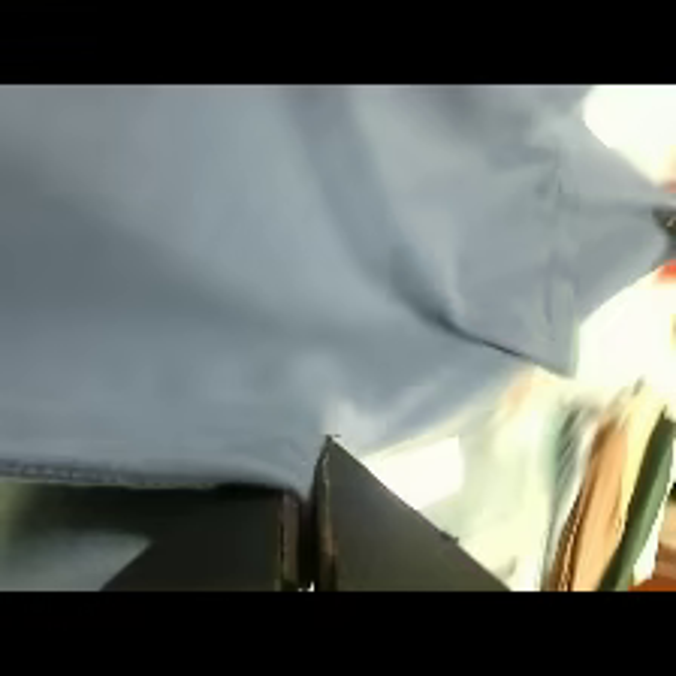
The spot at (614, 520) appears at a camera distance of 101.6 cm.
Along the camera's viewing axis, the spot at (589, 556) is 93.6 cm out.
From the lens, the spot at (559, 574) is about 89.7 cm away.
